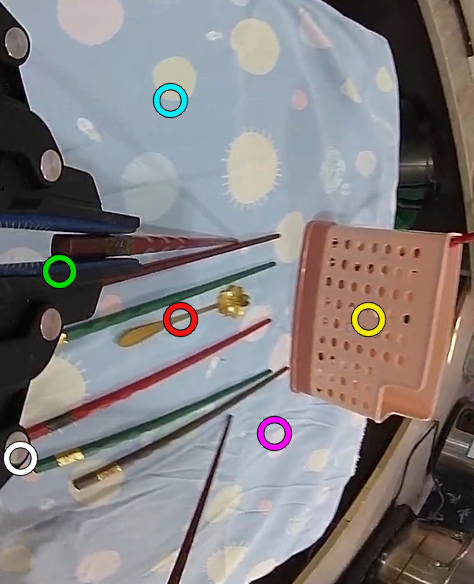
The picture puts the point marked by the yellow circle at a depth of 13.8 in.
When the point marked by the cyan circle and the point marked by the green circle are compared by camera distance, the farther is the point marked by the cyan circle.
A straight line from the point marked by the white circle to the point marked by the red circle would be 9.6 in long.
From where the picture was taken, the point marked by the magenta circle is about 16.7 in away.
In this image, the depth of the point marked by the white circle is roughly 2.6 in.
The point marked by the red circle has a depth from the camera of 12.2 in.
